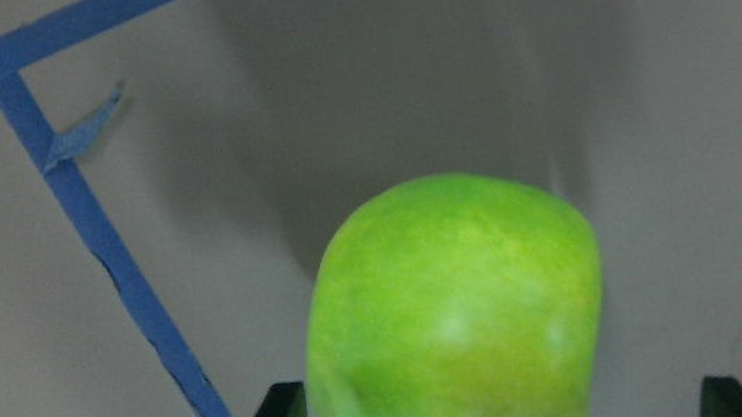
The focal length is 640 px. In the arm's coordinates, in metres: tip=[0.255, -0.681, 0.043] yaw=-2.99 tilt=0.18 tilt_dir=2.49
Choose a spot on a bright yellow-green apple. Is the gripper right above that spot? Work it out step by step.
Bright yellow-green apple: pixel (455, 312)
Going straight down, the gripper lands at: (499, 392)
Gap right in the image ≈ -0.010 m
Gap up in the image ≈ 0.021 m
Image right, in the arm's axes = (cos(yaw), sin(yaw)) = (cos(-2.99), sin(-2.99)) = (-0.989, -0.151)
Image up, in the arm's axes = (-sin(yaw), cos(yaw)) = (0.151, -0.989)
Move = gap right × image right + gap up × image up = -0.010 × (-0.989, -0.151) + 0.021 × (0.151, -0.989) = (0.013, -0.019) m
New position = tip + move = (0.255, -0.681) + (0.013, -0.019) = (0.268, -0.700) m
Distance to move = √(0.013² + (-0.019)²) = 0.023 m
Lined up (within 0.02 m)? 0.023 ≥ 0.02, so no
